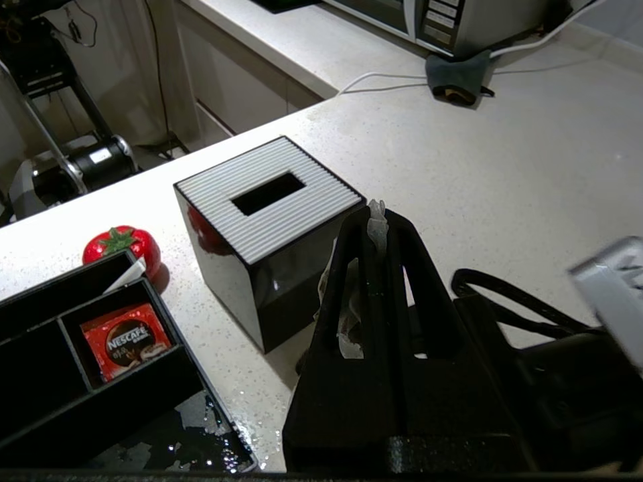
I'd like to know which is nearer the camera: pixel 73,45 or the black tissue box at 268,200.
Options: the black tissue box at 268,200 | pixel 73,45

the black tissue box at 268,200

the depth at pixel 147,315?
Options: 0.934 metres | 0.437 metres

0.437 metres

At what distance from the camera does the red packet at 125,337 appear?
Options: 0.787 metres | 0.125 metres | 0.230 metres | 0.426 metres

0.426 metres

